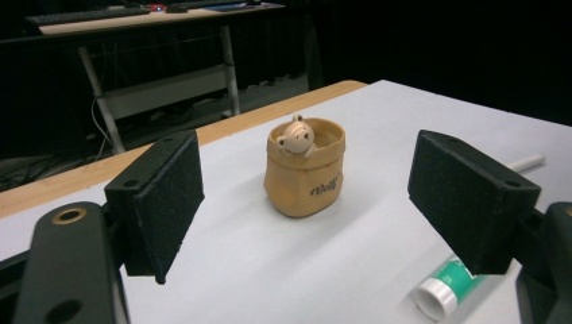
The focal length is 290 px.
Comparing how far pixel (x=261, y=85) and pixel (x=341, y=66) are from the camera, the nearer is pixel (x=341, y=66).
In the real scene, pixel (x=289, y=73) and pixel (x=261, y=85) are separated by 1.0 feet, point to point.
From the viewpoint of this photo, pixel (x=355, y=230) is 0.9 feet away.
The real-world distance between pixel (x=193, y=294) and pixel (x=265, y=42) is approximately 8.1 feet.
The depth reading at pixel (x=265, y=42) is 8.0 feet.
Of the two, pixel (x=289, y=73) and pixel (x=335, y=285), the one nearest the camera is pixel (x=335, y=285).
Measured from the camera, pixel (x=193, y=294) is 0.8 feet away.
